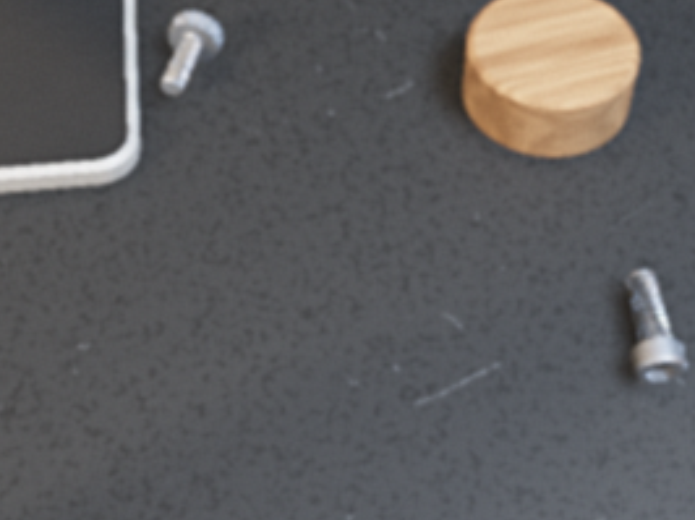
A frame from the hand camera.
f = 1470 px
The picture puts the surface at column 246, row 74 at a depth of 40.8cm.
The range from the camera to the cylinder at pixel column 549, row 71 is 38.0cm.
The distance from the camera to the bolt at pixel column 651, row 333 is 34.4cm.
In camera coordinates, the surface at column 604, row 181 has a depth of 38.5cm.
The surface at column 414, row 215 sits 37.8cm from the camera.
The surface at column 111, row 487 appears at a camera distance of 33.1cm.
